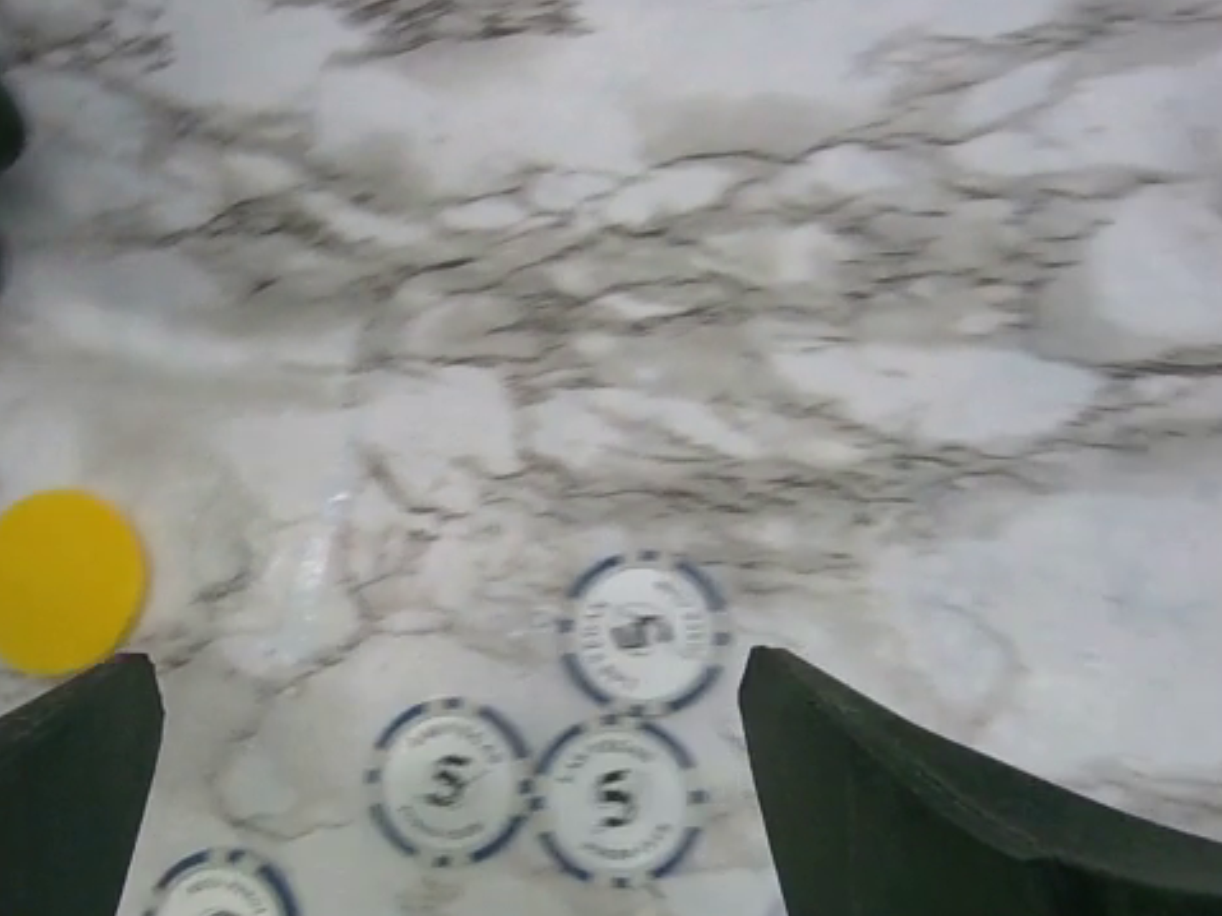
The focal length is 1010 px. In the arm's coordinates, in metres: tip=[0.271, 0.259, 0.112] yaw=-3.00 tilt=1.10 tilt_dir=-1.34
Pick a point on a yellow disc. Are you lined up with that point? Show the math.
Yellow disc: pixel (59, 567)
Spot straight below the gripper: (530, 715)
Error right in the picture ≈ -0.126 m
Error up in the picture ≈ 0.040 m
Picture right, in the arm's axes = (cos(yaw), sin(yaw)) = (cos(-3.00), sin(-3.00)) = (-0.990, -0.141)
Picture up, in the arm's axes = (-sin(yaw), cos(yaw)) = (0.141, -0.990)
Move = error right × picture right + error up × picture up = -0.126 × (-0.990, -0.141) + 0.040 × (0.141, -0.990) = (0.130, -0.022) m
New position = tip + move = (0.271, 0.259) + (0.130, -0.022) = (0.401, 0.237) m
Length of the move = √(0.130² + (-0.022)²) = 0.132 m
Lined up (within 0.02 m)? 0.132 ≥ 0.02, so no
